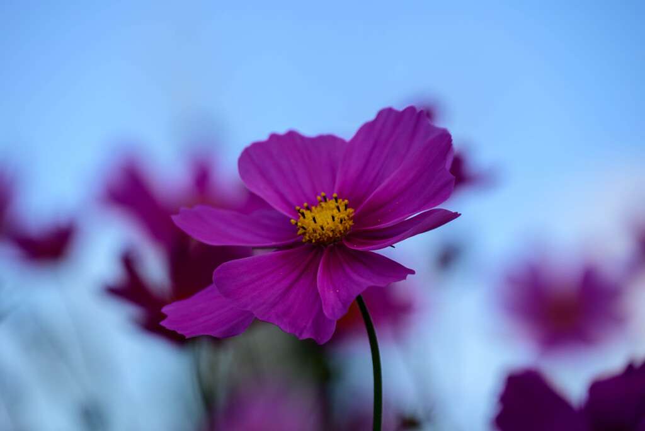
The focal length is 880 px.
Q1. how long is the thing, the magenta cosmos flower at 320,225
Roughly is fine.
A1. approximately 8 cm

